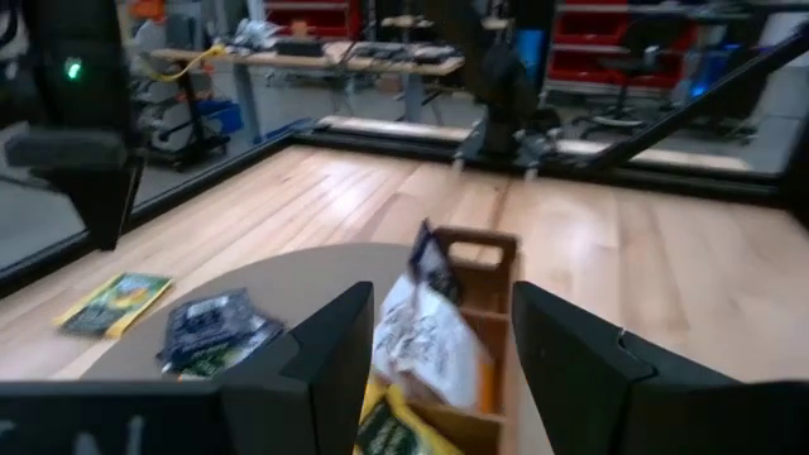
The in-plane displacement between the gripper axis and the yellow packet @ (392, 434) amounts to 0.017 metres left and 0.097 metres down.
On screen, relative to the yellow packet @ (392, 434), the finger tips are higher.
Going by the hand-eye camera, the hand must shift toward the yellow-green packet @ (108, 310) down.
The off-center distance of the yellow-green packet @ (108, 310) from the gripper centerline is 0.266 metres left.
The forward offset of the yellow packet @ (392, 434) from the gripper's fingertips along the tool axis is 0.048 metres.
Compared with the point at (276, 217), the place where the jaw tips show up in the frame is lower.
